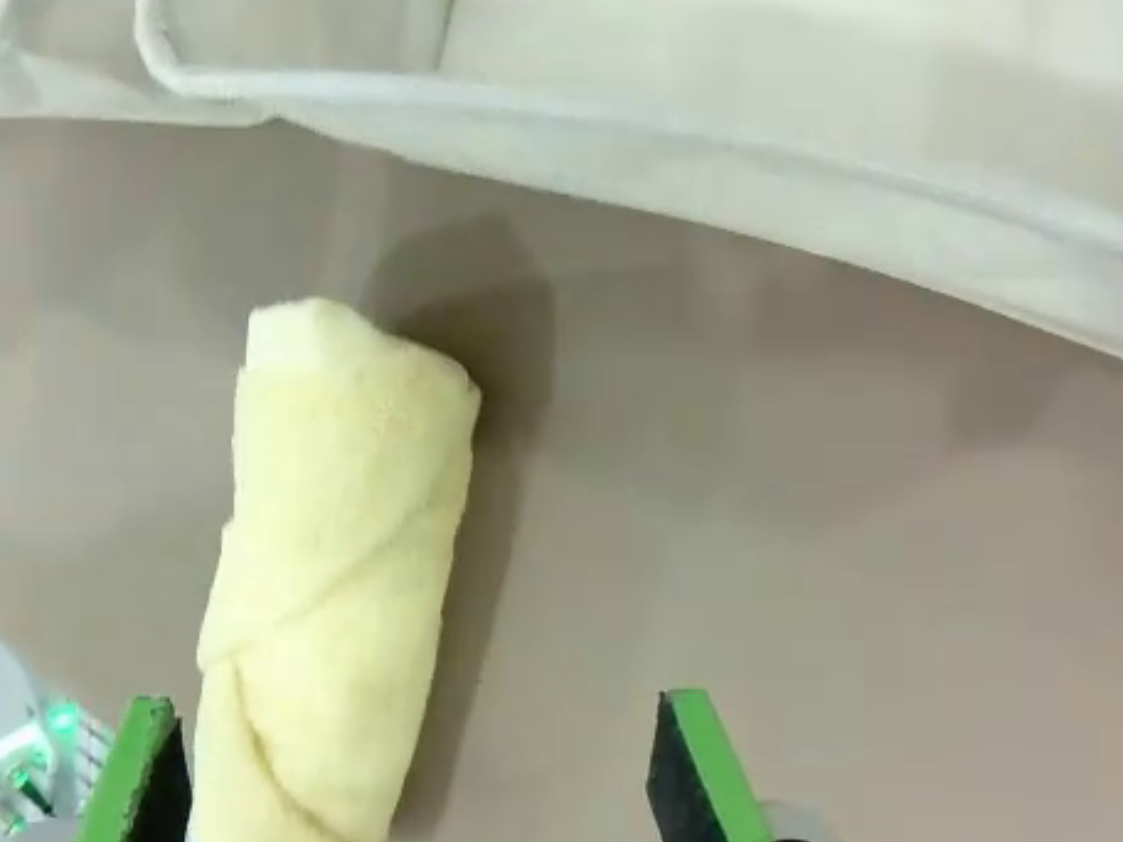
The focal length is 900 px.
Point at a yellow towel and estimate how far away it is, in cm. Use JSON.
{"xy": [350, 414], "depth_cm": 25.3}
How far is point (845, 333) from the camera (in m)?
0.237
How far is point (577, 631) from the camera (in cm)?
29.9
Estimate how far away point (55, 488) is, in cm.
45.7
